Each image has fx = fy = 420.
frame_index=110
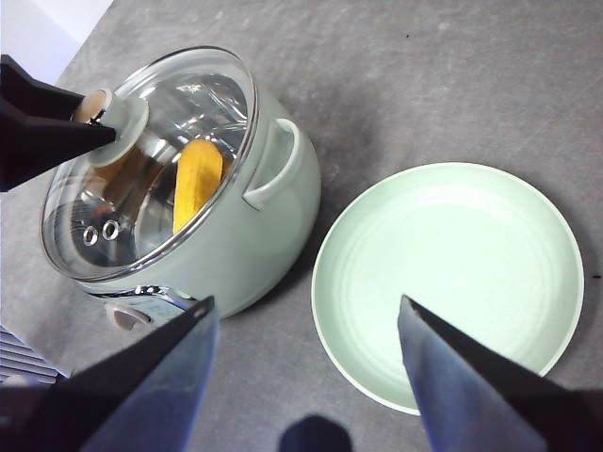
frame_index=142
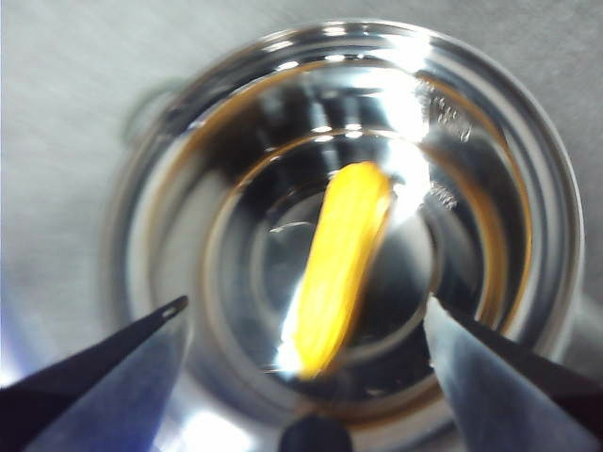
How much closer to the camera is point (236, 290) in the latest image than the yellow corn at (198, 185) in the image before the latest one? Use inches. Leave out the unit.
3.5
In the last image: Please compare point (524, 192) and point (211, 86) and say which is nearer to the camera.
point (524, 192)
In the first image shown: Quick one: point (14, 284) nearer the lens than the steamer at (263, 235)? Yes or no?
No
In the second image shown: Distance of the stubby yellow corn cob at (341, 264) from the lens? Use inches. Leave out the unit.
9.6
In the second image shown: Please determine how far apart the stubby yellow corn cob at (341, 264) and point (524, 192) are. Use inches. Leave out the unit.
4.0
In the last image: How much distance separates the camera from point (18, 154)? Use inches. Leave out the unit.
18.3
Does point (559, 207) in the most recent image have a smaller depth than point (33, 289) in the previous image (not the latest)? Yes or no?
Yes
